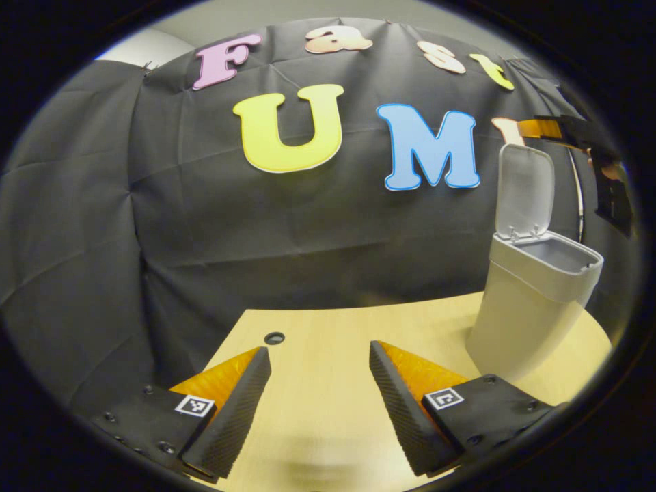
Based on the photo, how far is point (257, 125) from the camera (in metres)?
0.664

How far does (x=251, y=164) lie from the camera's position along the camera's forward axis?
27.93 inches

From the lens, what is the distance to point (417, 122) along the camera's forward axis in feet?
2.197

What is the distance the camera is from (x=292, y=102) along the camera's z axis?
2.139 ft

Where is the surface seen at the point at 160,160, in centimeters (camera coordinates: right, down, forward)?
(-71.0, -43.2, 67.0)

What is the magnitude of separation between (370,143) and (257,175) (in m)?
0.425

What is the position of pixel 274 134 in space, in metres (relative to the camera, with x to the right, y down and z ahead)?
(-0.185, -0.459, 0.676)

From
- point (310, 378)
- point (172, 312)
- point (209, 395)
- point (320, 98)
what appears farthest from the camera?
point (172, 312)

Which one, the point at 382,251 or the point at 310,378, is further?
the point at 382,251

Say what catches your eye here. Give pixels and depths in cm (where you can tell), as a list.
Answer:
- bin (529, 301)
- bare worktop (327, 342): 62.3 cm
- lid (524, 190)

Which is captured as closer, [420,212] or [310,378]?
[310,378]

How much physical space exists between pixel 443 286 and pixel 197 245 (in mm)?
1062

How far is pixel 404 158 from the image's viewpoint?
714 mm

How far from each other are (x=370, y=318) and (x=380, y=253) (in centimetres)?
27.2

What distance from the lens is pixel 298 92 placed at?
63.6 cm

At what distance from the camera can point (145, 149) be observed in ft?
2.117

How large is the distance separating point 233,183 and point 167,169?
0.338 meters

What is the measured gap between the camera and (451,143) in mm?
685
